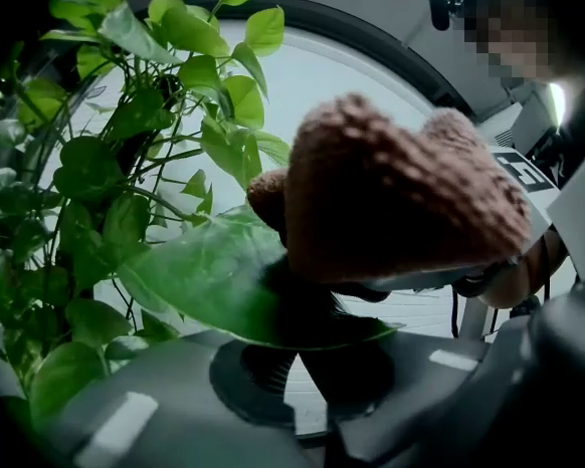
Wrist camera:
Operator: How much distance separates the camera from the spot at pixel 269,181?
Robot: 5.2 centimetres
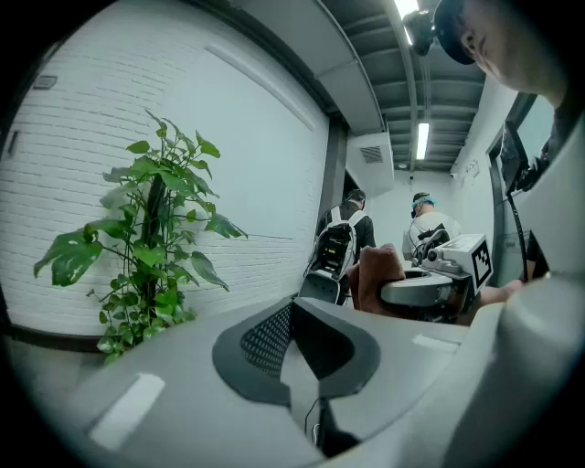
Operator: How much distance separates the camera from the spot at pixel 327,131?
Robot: 205.8 centimetres
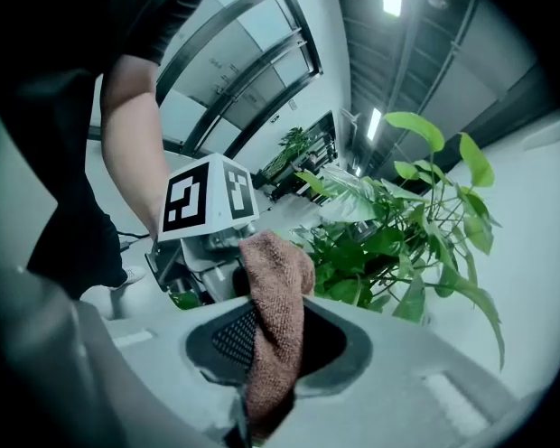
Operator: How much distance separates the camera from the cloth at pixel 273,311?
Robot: 7.6 centimetres
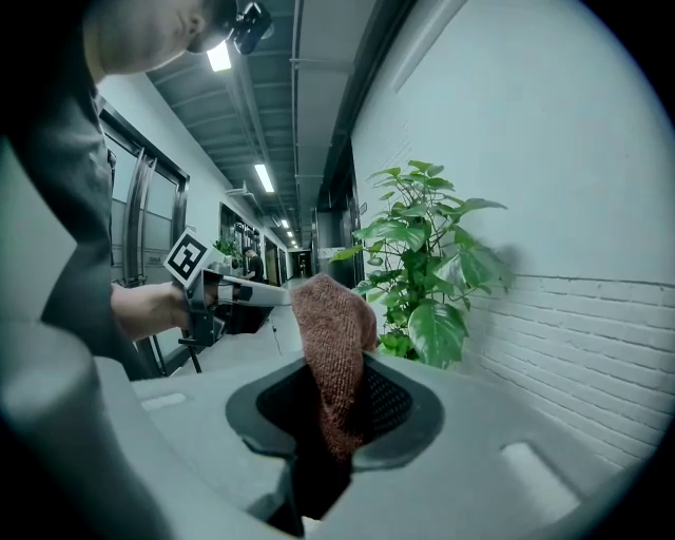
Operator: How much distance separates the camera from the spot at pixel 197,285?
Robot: 16.4 centimetres
